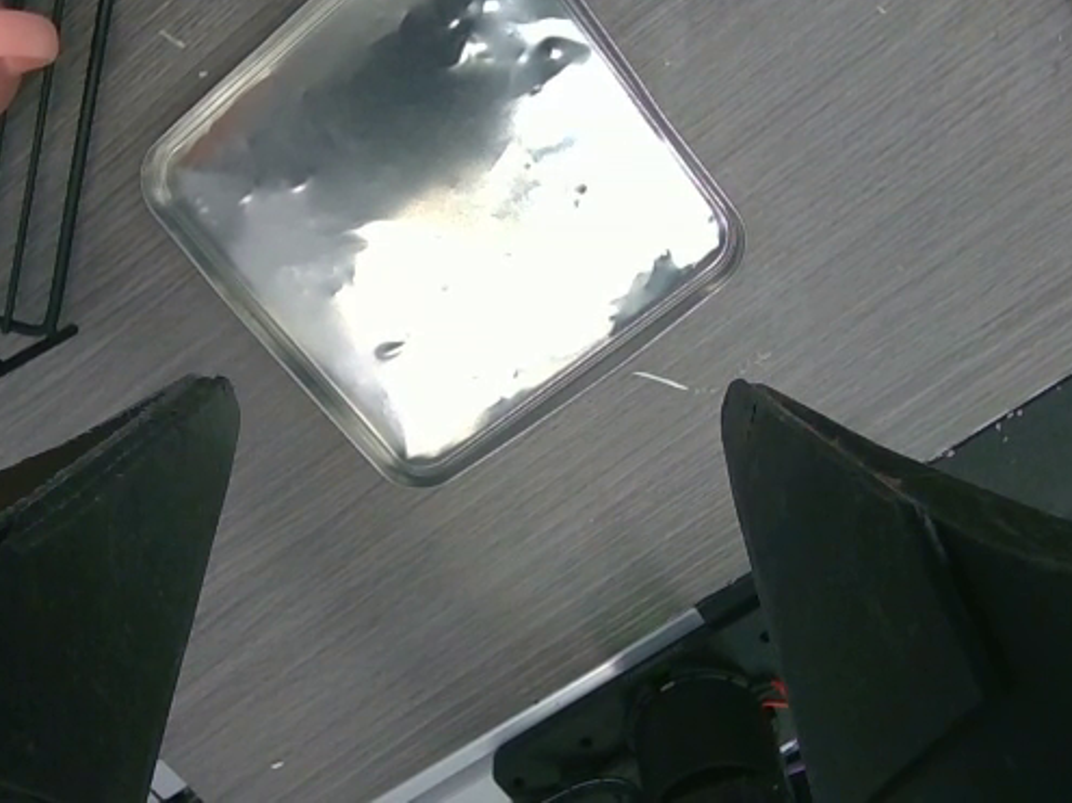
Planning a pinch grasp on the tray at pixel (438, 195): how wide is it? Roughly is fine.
Roughly 19 cm

